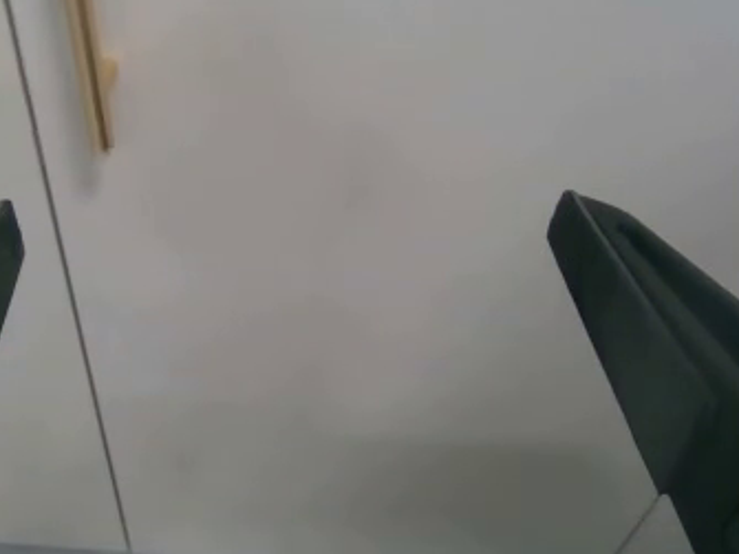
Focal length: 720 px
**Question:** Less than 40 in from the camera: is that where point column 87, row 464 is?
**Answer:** Yes.

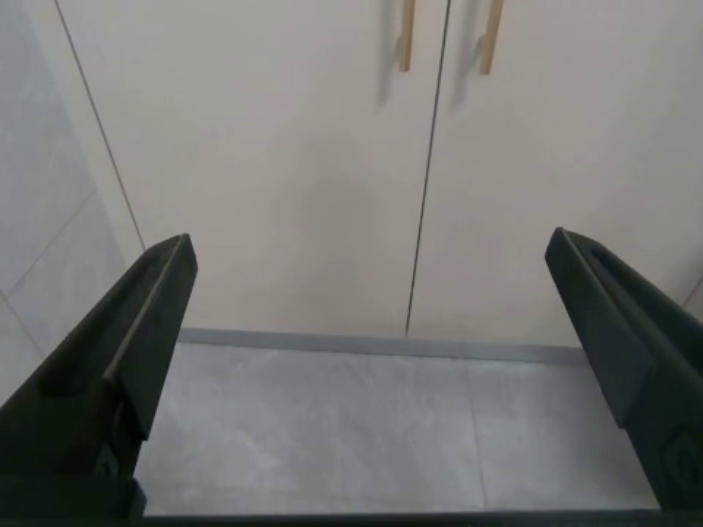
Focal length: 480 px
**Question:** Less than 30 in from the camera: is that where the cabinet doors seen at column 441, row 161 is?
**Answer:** Yes.

